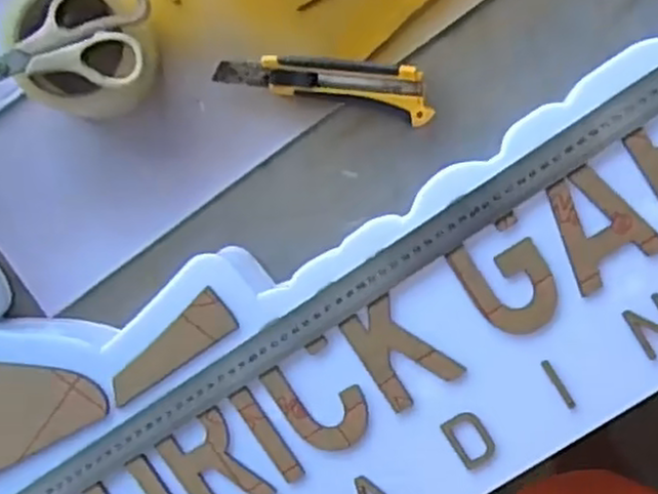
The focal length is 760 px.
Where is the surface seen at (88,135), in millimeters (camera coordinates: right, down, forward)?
(-193, -89, 670)

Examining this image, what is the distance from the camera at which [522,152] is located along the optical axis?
1.742ft

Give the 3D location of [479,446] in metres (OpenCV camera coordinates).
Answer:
(0.114, 0.151, 0.550)

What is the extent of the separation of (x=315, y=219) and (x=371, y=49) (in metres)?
0.142

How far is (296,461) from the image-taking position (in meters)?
0.581

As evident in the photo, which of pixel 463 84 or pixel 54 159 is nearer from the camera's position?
pixel 463 84

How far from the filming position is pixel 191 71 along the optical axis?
0.644 metres

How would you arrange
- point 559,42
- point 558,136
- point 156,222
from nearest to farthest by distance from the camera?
point 558,136 → point 559,42 → point 156,222

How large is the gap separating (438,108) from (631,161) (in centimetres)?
15.8

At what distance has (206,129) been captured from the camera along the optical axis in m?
0.648

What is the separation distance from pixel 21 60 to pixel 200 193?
0.159 m

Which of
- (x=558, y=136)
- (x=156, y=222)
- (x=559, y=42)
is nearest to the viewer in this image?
(x=558, y=136)

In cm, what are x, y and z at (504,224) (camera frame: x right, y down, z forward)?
(12.9, -1.6, 53.8)

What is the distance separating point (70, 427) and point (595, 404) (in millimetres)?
404

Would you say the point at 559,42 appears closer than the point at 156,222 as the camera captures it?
Yes

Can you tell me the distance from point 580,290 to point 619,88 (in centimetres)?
14.5

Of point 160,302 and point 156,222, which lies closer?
point 160,302

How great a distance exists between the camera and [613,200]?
1.702 ft

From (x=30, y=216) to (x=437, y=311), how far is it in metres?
0.363

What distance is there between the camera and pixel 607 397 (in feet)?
1.733

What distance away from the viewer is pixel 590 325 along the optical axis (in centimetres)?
52.9

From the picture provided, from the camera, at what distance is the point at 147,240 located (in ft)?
2.223

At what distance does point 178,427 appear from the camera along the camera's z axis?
0.597 metres
